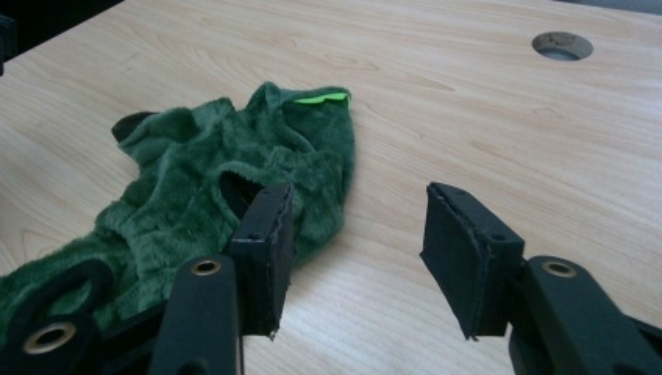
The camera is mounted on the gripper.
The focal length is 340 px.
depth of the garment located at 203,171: 236 mm.
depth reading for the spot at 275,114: 265 mm.
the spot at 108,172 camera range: 272 mm.
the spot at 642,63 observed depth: 282 mm.
